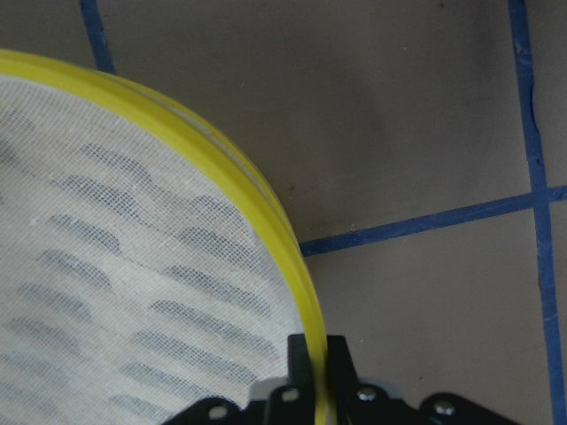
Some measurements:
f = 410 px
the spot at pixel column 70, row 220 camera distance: 156 millimeters.
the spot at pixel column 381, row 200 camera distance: 257 millimeters.
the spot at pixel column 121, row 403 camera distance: 175 millimeters.
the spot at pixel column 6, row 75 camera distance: 123 millimeters.
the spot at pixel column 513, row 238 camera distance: 261 millimeters.
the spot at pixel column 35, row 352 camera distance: 169 millimeters.
